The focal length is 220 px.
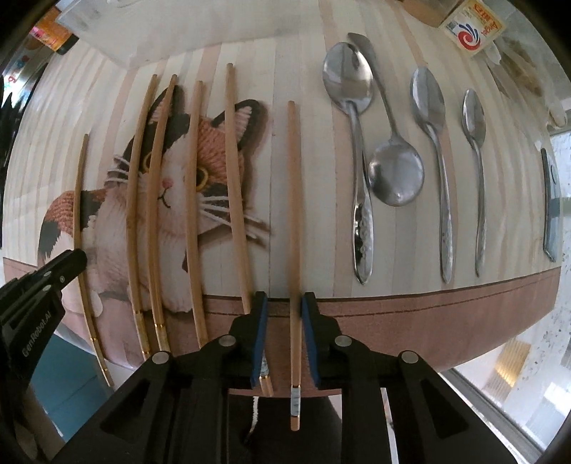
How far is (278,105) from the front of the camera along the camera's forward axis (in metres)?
0.12

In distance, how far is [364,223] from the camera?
4.94 inches

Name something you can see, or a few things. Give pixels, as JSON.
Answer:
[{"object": "spoons", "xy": [392, 171]}]

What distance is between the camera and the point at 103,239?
0.411 ft

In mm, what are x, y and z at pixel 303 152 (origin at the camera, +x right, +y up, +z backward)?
(11, 53, -123)

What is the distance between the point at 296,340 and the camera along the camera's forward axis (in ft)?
0.41

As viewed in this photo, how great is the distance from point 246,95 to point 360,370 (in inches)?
6.33

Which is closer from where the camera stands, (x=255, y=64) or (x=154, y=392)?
(x=154, y=392)

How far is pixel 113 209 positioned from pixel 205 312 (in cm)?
10.2

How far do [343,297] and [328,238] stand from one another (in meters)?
0.04

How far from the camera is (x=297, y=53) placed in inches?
4.65

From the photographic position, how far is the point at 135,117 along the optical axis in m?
0.12

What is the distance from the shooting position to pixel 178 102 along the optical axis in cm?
12.1

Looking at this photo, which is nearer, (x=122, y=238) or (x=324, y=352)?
(x=324, y=352)

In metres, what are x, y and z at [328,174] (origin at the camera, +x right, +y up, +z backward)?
(0.025, 0.040, -0.124)

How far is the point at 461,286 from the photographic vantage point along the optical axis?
12.9cm

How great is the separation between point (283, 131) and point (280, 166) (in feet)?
0.08

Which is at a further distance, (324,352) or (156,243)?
(156,243)
